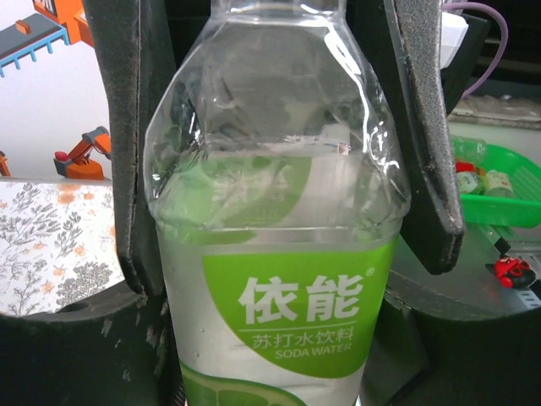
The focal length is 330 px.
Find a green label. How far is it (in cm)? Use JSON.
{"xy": [303, 309], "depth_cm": 6.9}
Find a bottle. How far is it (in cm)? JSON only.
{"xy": [276, 188], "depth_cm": 6.2}
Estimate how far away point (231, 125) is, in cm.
6.6
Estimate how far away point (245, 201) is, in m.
0.061
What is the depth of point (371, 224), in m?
0.064
